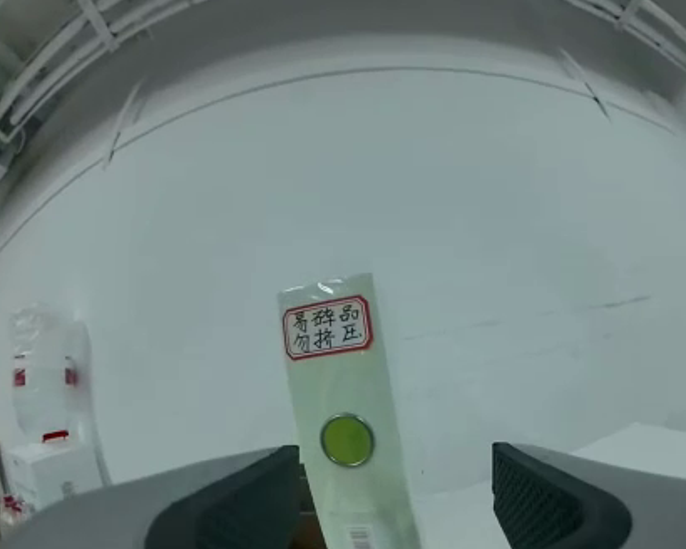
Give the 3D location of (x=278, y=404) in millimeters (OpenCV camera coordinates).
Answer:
(-180, 329, 610)

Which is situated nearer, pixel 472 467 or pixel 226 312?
pixel 472 467

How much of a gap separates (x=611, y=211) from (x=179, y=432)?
1.671m

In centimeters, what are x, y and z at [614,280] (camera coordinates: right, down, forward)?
(90.1, -2.8, 55.7)

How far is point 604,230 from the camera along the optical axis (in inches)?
24.31

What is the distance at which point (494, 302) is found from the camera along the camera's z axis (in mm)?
603

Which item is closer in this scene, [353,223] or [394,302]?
[394,302]

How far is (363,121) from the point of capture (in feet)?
2.831

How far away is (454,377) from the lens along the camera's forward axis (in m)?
0.559

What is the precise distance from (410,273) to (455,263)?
13.2 centimetres

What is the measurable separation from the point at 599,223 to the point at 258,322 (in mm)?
1182

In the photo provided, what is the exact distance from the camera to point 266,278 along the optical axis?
720 mm

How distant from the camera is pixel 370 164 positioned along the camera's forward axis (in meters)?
0.793

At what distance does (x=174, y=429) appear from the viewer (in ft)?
2.078

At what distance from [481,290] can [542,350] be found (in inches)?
10.02

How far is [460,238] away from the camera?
2.212 ft

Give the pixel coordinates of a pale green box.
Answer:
(350, 467)
